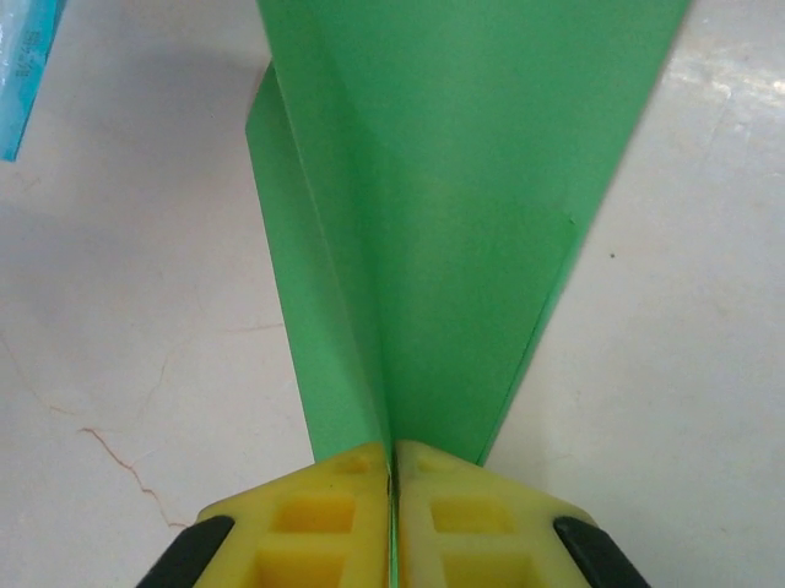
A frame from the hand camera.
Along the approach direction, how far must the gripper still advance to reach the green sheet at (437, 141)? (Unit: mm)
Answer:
39
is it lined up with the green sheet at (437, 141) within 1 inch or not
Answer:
nope
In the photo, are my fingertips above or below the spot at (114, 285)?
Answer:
below
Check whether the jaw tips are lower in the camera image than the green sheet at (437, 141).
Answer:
yep
